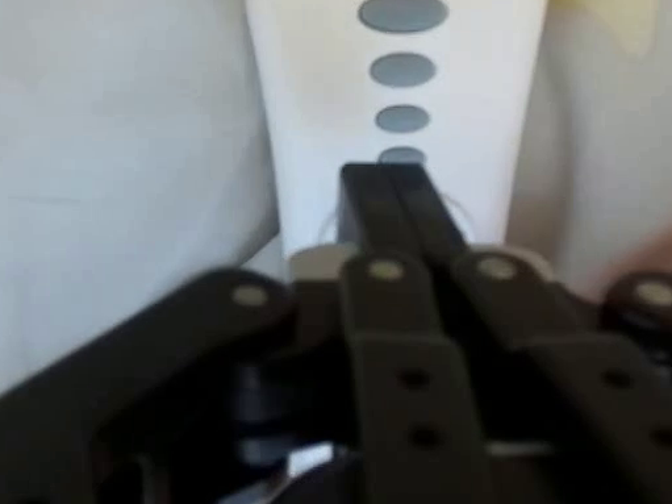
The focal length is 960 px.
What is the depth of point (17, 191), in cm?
23.6
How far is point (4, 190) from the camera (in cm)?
23.7
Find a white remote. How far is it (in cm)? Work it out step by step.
Location: (309, 59)
Endpoints: (267, 122), (532, 82)
Size in the image = √((532 − 267)² + (122 − 82)²) = 268 px
Actual size ≈ 5.3 cm
Depth = focal length × actual size ÷ size in the image = 960 × 5.3 ÷ 268 = 19.0 cm
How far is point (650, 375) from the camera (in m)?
0.097
